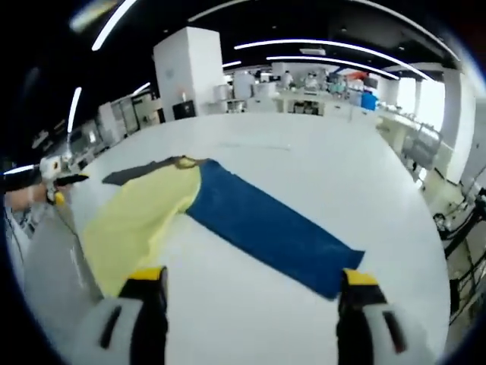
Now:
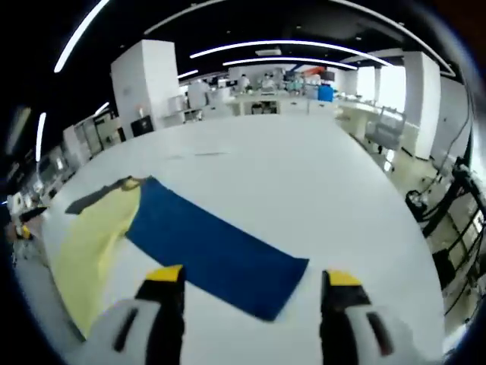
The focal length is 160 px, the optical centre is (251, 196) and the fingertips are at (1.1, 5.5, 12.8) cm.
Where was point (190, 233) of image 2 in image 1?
[263, 217]
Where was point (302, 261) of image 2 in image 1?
[358, 253]
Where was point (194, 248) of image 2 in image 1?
[266, 231]
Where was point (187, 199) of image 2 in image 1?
[254, 185]
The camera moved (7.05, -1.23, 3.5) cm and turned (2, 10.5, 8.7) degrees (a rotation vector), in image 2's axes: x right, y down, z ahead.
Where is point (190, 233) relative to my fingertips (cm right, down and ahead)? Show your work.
In image 1: (263, 217)
Lens distortion: too large to triangulate
Estimated depth ≈ 23.8 cm
Right of the camera ≈ -9.6 cm
Down from the camera ≈ 5.9 cm
From the fingertips = (right, down, depth) − fingertips = (-9.6, 5.9, 23.8) − (1.1, 5.5, 12.8) = (-10.7, 0.4, 11.0) cm
If I closed now, would that point be between the fingertips? no
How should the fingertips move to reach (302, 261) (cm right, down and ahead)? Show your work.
In image 1: (358, 253)
Lens distortion: too large to triangulate
Estimated depth ≈ 18.5 cm
Right of the camera ≈ 6.6 cm
Down from the camera ≈ 8.3 cm
From the fingertips = (right, down, depth) − fingertips = (6.6, 8.3, 18.5) − (1.1, 5.5, 12.8) = (5.5, 2.8, 5.7) cm
If I closed now, would that point be between the fingertips? no
